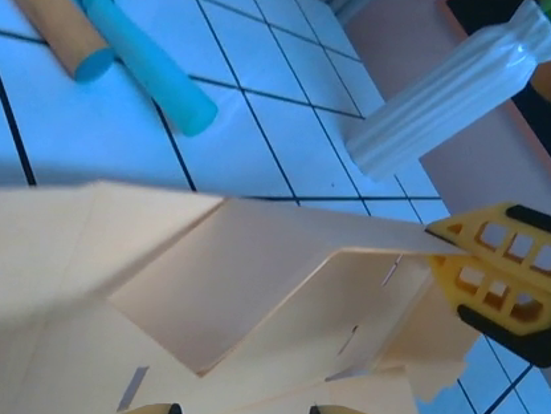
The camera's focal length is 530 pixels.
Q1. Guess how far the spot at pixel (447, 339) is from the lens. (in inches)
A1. I'd say 11.8 inches.

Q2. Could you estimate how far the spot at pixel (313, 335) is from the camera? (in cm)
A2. Depth: 24.5 centimeters.

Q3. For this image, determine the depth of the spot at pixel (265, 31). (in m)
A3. 0.510 meters, roughly.

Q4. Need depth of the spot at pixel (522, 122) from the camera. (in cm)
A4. Somewhere near 62.6 centimeters.

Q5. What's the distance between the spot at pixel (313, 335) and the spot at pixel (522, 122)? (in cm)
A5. I'd say 48.9 centimeters.

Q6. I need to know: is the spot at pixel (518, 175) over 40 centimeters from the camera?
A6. Yes.

